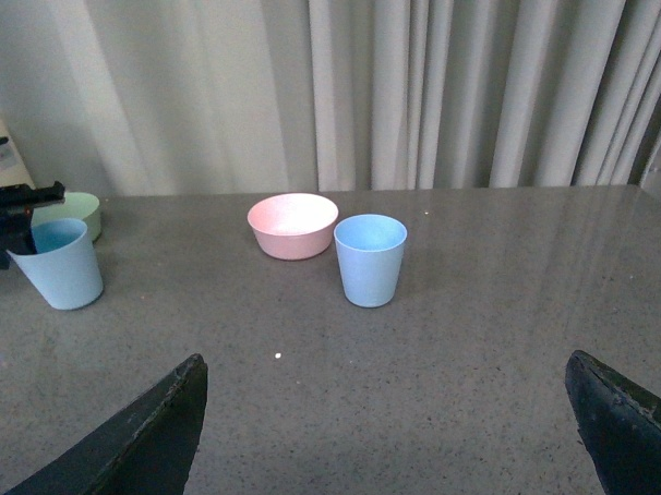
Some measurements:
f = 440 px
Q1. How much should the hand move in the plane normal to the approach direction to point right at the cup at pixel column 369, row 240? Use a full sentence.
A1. The alignment correction needed for the cup at pixel column 369, row 240 in the gripper frame is 13 mm to the right and 155 mm down.

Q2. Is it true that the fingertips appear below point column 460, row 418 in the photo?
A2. No.

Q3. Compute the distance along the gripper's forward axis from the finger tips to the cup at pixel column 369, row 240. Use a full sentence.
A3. The cup at pixel column 369, row 240 lies ahead of the gripper tips, along the gripper axis, by 372 mm.

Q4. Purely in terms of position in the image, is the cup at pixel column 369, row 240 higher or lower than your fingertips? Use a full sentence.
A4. The cup at pixel column 369, row 240 is higher in the image.

